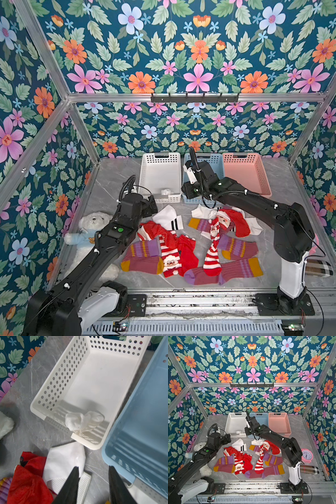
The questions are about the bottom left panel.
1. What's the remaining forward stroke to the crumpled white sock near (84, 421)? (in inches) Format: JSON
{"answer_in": 4.4}
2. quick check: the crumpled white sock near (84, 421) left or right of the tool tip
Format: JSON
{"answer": "left"}
